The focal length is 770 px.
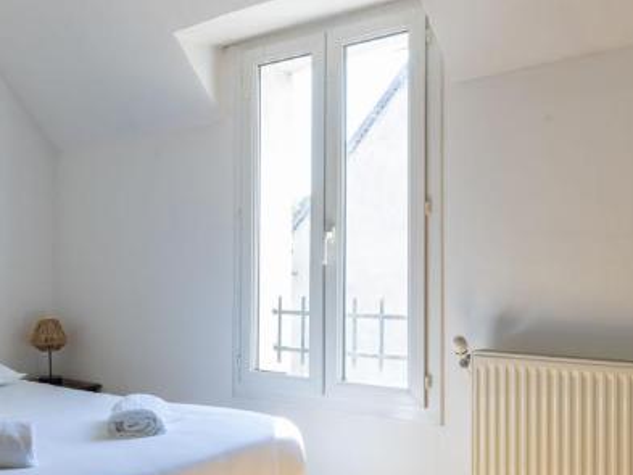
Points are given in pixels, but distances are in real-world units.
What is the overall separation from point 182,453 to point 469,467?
1.22 m

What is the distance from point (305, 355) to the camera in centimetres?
349

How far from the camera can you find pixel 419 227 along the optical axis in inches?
123

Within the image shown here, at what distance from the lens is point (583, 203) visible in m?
2.80

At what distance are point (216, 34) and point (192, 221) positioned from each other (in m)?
0.89

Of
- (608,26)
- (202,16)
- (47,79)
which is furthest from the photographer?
(47,79)

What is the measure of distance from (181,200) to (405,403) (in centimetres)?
149

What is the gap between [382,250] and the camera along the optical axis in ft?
10.7

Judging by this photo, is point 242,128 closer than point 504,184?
No

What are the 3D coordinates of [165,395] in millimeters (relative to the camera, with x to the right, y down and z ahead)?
(-781, 810, 3832)

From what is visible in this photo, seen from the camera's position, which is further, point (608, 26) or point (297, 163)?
point (297, 163)

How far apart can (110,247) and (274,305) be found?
104 cm

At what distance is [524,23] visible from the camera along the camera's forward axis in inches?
110

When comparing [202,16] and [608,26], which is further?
[202,16]

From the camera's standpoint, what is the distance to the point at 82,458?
2.05 meters

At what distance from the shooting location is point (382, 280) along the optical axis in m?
3.27

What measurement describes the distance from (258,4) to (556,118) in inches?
47.7

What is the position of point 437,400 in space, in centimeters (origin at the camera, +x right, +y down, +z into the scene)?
(44, 62, 303)

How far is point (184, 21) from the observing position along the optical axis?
3343 millimetres

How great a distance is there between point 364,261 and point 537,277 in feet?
2.38

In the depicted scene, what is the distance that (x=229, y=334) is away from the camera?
3612 millimetres

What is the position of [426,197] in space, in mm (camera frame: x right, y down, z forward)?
(398, -152, 3107)

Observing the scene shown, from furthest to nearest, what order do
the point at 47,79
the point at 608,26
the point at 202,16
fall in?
the point at 47,79
the point at 202,16
the point at 608,26
